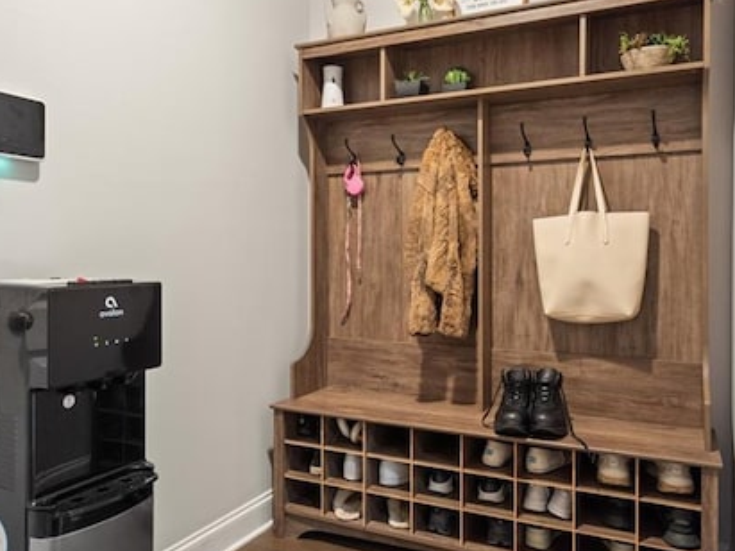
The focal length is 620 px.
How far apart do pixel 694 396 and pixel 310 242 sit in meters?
1.59

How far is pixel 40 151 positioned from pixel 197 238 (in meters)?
0.63

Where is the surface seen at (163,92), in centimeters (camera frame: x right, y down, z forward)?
(-66, -60, 204)

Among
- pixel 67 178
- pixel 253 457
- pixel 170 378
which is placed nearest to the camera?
pixel 67 178

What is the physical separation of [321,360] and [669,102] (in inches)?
66.3

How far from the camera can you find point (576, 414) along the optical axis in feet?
7.47

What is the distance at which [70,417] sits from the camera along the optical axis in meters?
1.42

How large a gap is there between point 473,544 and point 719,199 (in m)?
1.43

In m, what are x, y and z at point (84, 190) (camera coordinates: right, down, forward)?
(-0.80, -0.24, 1.78)

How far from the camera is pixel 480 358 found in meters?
2.33

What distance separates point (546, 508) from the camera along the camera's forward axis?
6.71 feet

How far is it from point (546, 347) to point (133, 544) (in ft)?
5.10

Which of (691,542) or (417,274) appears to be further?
(417,274)

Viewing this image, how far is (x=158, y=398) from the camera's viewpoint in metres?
2.00

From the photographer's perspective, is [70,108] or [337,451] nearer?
[70,108]

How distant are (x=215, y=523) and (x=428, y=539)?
76 cm

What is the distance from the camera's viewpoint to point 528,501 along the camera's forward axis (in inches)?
81.1

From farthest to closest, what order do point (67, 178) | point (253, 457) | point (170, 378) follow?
1. point (253, 457)
2. point (170, 378)
3. point (67, 178)

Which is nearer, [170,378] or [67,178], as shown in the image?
[67,178]

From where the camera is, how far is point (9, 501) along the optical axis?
1358 millimetres

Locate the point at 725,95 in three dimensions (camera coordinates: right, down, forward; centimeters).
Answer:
(120, -60, 207)

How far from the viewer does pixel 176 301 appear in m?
2.08

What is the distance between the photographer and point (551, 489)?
6.78 ft
